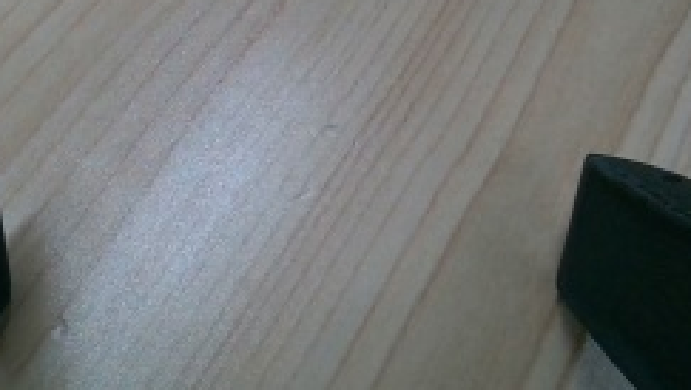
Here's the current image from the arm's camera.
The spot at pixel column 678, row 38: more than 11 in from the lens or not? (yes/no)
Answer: No
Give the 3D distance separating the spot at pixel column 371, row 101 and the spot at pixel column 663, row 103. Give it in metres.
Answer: 0.055 m
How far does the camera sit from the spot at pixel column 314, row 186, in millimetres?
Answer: 107 mm
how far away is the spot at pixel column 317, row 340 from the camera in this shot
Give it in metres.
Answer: 0.097 m
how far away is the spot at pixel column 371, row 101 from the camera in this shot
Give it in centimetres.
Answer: 11.6 cm
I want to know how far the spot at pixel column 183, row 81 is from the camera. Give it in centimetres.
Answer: 11.1 cm
